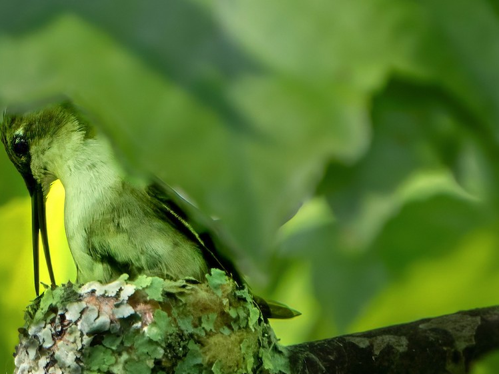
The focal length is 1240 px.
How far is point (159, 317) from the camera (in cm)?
19.5
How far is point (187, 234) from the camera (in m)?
0.218
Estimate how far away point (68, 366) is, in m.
0.193
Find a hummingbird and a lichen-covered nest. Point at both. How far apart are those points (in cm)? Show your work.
Hummingbird: pixel (108, 207), depth ≈ 21.5 cm
Lichen-covered nest: pixel (154, 364), depth ≈ 19.3 cm
Difference across the image ≈ 2.6 cm
Depth difference = 21.5 − 19.3 = 2.2 cm
Straight-line distance = √(difference across the image² + depth difference²) = √(2.6² + 2.2²) = 3.4 cm
